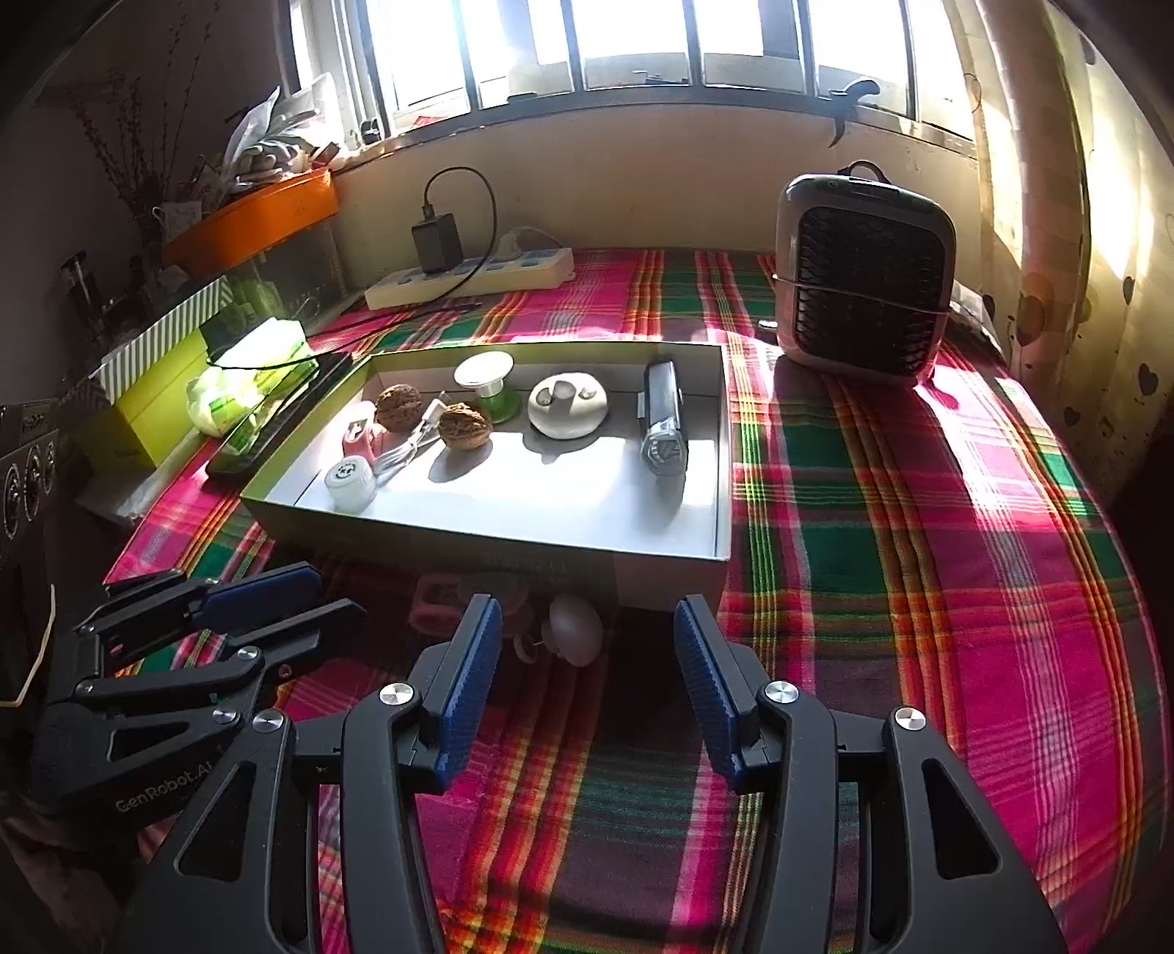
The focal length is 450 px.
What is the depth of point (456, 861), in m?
0.105
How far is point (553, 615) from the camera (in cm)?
14.7
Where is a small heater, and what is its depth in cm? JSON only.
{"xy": [862, 249], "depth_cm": 19.5}
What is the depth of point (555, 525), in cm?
20.2
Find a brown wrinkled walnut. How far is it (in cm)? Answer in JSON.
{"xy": [462, 428], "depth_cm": 23.4}
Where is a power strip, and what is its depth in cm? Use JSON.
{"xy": [548, 266], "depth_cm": 41.5}
